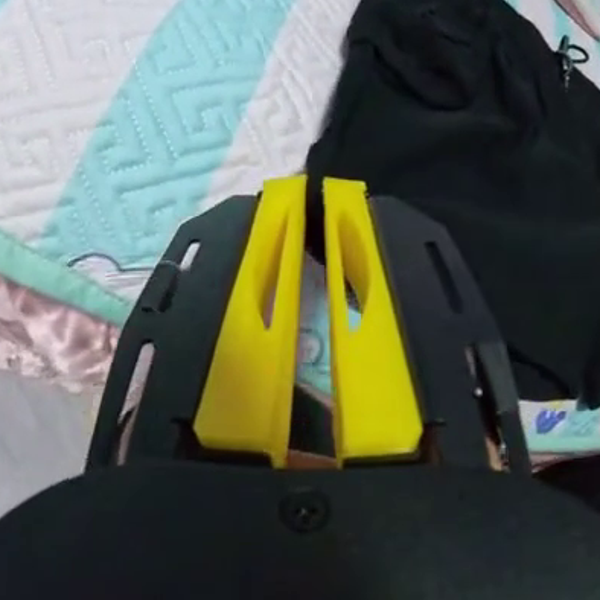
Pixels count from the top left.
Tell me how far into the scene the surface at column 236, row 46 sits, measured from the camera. roughly 31.4 cm
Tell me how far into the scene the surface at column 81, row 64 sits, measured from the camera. roughly 25.4 cm
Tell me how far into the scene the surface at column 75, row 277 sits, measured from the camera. roughly 27.1 cm
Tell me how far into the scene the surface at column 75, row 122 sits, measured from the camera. roughly 25.5 cm
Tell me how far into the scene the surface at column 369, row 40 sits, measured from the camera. roughly 35.3 cm
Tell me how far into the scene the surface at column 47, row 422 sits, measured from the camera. roughly 96.5 cm
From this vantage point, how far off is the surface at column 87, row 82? roughly 25.6 cm
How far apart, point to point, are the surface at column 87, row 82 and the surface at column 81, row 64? roughly 1.6 cm
